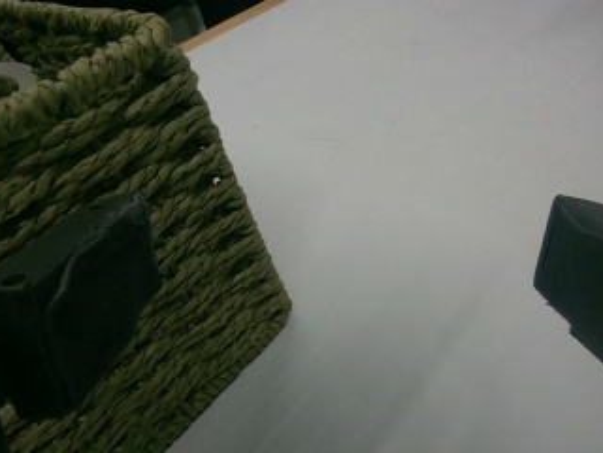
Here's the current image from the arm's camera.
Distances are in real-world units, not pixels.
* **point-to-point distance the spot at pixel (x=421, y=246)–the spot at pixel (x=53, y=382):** 154 millimetres
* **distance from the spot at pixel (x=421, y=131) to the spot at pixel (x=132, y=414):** 210 millimetres
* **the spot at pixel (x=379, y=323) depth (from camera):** 162 millimetres
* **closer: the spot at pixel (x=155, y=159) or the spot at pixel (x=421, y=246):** The spot at pixel (x=155, y=159)
